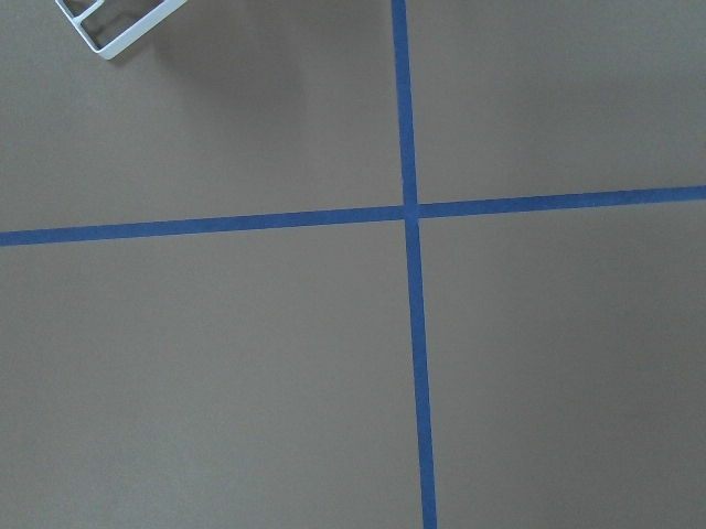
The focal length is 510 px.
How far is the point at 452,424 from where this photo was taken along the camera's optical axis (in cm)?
38.5

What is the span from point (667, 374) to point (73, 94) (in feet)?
1.625

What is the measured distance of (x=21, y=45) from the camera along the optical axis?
39.0cm

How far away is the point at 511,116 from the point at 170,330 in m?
0.304

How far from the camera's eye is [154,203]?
391 millimetres

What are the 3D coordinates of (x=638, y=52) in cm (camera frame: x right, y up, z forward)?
(21.2, 16.1, 38.1)

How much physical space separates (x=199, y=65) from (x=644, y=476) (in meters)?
0.455

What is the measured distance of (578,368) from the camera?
1.262 ft

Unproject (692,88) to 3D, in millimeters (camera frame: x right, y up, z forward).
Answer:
(252, 133, 380)

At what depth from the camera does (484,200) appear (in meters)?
0.387

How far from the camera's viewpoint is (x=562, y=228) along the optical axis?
391mm

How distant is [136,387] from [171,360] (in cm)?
3.3

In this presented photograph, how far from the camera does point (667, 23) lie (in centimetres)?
37.9

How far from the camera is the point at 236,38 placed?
393 mm

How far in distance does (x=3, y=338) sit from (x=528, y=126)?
1.411 ft

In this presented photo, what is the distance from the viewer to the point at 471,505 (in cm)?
38.6

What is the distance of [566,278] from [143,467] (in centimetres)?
35.1

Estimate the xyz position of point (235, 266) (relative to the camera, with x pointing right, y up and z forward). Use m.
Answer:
(-0.091, 0.001, 0.395)
